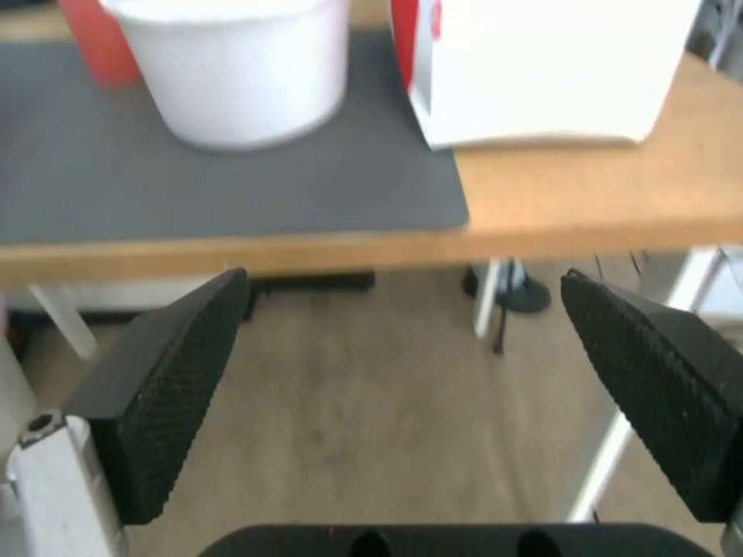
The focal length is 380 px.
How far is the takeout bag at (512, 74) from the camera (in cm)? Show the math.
Actual span ≈ 22.7 cm
Edges: (402, 74), (674, 74)
Span in the image = 674 - 402 = 272 px
Depth = focal length × actual span / span in the image = 380 × 22.7 / 272 = 31.7 cm
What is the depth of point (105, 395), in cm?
7.0
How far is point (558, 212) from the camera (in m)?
0.284
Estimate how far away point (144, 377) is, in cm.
7.5
